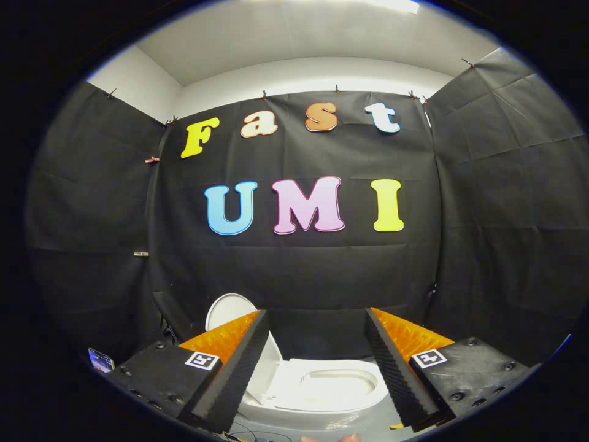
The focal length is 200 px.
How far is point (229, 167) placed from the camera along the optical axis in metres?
1.087

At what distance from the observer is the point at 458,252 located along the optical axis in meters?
0.677

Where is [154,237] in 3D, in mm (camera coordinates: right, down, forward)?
(-975, 119, 1094)

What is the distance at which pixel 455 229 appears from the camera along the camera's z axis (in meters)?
0.710

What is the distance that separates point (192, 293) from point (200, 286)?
0.107m

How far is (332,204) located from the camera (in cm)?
97.3

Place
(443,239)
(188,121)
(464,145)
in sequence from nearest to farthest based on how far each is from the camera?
(464,145), (443,239), (188,121)

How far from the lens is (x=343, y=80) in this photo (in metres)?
1.036

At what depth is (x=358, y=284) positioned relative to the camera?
36.22 inches

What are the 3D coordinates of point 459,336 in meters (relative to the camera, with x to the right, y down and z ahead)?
(0.783, 0.659, 0.523)

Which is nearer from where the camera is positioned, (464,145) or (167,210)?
(464,145)

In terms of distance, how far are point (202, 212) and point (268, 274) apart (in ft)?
1.864

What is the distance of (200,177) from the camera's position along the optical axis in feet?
3.641

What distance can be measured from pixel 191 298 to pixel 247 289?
44.9 centimetres

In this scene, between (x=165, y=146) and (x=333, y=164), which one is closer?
(x=333, y=164)

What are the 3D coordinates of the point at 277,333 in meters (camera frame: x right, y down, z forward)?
(-0.126, 0.752, 0.984)

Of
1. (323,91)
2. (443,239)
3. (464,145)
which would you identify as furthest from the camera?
(323,91)

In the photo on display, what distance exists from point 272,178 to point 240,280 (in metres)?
0.662

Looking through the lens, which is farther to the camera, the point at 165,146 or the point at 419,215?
the point at 165,146

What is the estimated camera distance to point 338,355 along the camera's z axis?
0.917 meters

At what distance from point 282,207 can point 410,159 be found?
759 millimetres

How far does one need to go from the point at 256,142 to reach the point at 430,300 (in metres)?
1.461

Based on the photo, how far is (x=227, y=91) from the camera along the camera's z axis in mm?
1198
